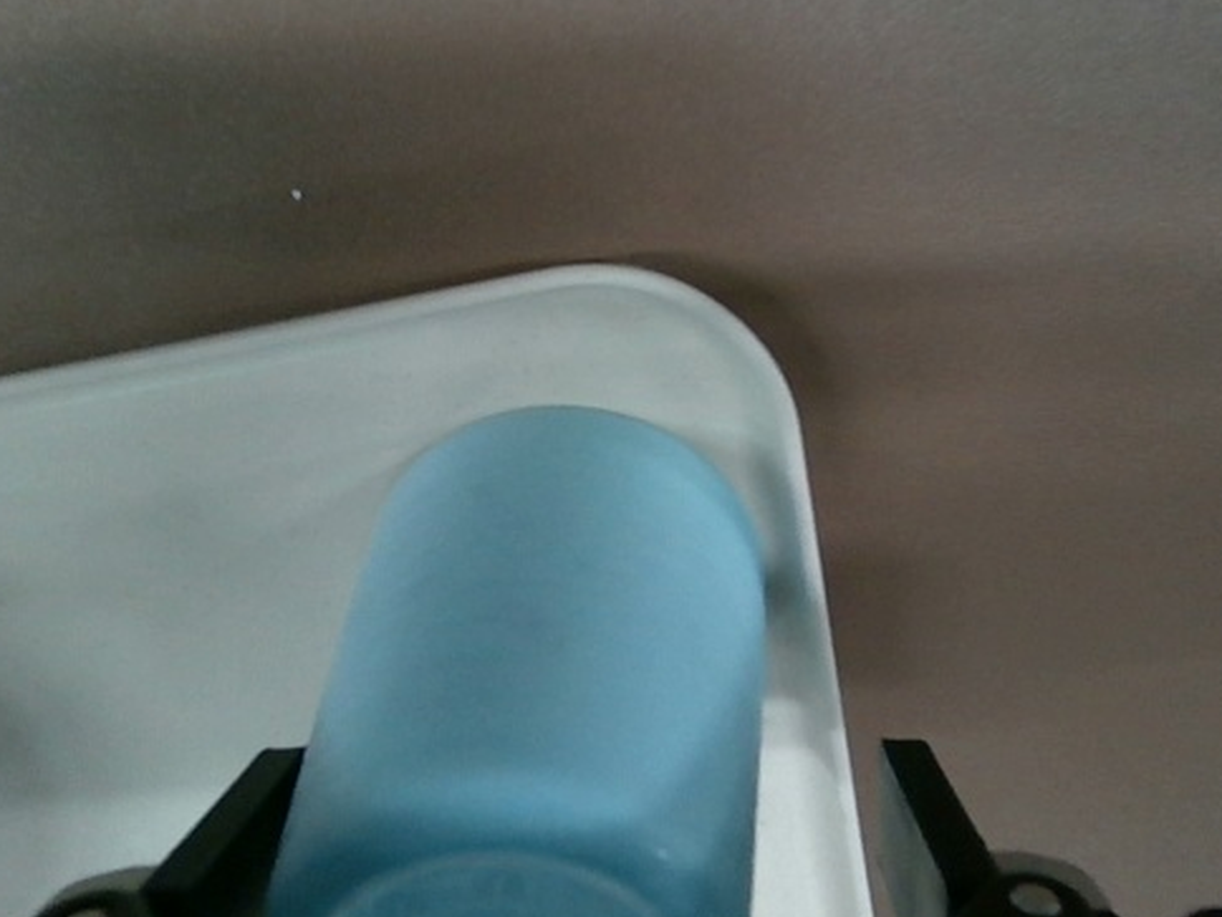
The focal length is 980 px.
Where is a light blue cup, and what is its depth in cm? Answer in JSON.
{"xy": [521, 814], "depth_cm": 10.5}
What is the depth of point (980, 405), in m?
0.18
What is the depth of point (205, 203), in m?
0.16
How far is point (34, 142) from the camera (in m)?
0.16
